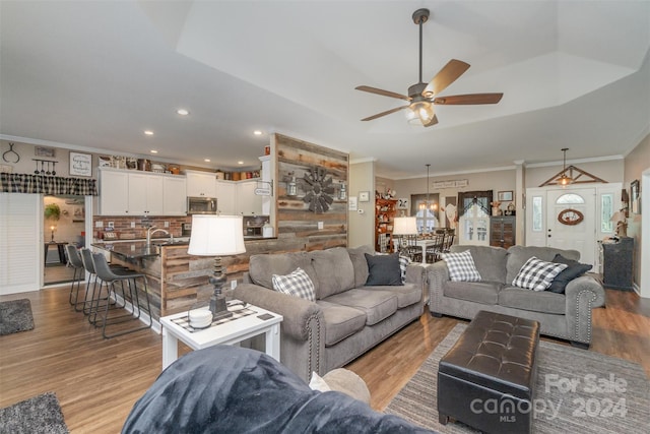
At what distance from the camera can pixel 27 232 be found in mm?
4988

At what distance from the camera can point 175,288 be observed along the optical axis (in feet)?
10.6

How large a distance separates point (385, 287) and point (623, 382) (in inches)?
82.5

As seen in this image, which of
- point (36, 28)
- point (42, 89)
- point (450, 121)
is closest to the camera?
point (36, 28)

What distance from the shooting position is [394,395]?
7.11ft

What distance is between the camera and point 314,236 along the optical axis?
482 centimetres

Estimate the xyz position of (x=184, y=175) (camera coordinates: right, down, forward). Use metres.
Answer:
(-3.15, -0.93, 6.49)

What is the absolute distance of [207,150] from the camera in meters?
5.70

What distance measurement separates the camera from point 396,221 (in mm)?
4574

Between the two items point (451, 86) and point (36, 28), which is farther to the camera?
point (451, 86)

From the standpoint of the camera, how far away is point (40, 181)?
4938 mm

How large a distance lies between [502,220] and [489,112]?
14.6 feet

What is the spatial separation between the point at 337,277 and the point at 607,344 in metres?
2.89

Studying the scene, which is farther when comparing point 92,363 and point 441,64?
point 441,64

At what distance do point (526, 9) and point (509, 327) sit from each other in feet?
8.66

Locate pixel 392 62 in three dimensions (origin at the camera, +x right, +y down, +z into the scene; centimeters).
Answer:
(75, -172, 322)

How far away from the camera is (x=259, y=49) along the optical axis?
106 inches

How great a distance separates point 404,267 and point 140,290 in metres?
3.53

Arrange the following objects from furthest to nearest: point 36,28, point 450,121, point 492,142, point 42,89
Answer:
point 492,142 → point 450,121 → point 42,89 → point 36,28

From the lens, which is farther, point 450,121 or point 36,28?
point 450,121

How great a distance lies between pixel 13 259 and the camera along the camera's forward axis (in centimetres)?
489

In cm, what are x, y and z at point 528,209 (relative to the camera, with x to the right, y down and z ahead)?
(505, -18, 717)

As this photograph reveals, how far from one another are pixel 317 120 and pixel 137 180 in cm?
407
